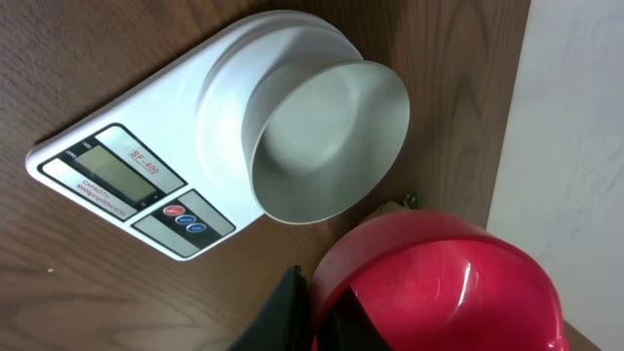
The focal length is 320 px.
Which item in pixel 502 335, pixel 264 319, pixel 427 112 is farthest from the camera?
pixel 427 112

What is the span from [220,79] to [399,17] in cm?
17.4

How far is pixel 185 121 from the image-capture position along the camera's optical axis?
20.2 centimetres

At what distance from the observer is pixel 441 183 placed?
1.659 ft

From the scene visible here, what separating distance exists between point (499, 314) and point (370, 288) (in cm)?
4.4

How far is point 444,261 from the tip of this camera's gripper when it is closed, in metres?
0.043

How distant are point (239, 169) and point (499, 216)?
665mm

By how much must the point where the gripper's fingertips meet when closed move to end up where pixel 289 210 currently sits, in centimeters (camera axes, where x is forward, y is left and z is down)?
(13.0, 1.7, -0.9)

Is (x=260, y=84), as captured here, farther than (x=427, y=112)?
No

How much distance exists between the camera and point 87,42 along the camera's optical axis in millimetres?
172

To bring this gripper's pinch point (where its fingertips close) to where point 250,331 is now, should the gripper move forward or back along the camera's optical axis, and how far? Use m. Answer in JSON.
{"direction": "back", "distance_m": 0.035}

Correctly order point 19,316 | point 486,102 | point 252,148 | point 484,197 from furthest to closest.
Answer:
1. point 484,197
2. point 486,102
3. point 19,316
4. point 252,148

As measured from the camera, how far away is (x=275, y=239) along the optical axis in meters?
0.366

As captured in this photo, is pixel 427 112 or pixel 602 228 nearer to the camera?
pixel 427 112

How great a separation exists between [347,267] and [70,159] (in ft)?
0.625

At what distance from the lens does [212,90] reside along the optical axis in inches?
7.37

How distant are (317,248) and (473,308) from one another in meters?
0.326

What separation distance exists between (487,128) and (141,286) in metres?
0.497

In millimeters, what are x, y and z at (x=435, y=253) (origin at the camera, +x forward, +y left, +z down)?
(100, -38, 25)

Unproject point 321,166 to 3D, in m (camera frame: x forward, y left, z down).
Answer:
(0.262, -0.005, -0.008)

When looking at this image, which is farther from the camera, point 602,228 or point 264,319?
point 602,228

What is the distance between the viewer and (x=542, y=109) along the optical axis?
430 millimetres

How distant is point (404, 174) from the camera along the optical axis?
42.8cm

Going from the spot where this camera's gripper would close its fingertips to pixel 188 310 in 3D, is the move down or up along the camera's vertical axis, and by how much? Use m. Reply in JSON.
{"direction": "down", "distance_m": 0.121}

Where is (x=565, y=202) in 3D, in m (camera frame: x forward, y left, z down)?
(0.500, -0.399, 0.042)

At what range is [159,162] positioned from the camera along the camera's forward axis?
0.696 feet

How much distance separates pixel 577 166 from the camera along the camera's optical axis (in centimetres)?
43.7
